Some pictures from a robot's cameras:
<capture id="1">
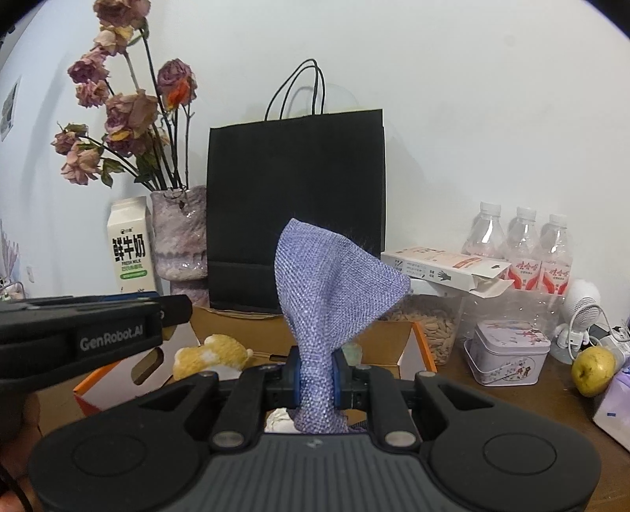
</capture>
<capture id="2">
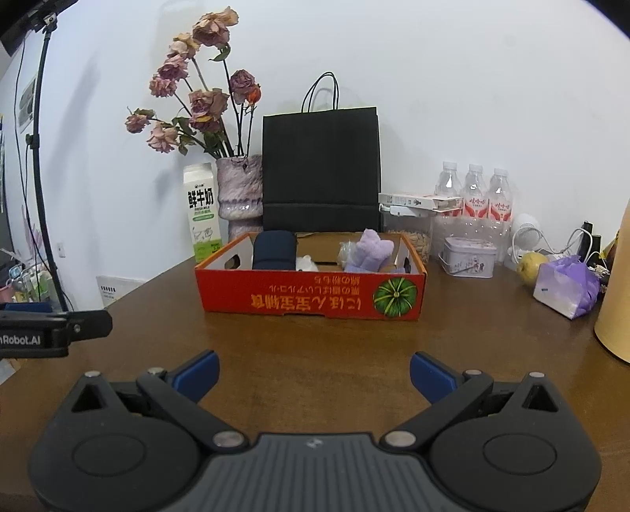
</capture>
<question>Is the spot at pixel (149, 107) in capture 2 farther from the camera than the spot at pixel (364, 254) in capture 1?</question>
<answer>yes</answer>
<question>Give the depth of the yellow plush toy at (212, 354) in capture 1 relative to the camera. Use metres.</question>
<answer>~0.311 m</answer>
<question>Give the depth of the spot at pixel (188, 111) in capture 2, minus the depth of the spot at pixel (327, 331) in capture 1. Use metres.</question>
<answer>0.559 m</answer>
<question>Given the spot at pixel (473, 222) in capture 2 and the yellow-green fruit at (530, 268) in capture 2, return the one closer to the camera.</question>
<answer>the yellow-green fruit at (530, 268) in capture 2</answer>
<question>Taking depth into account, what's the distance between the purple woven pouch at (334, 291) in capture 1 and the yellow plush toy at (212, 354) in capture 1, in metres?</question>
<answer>~0.219 m</answer>
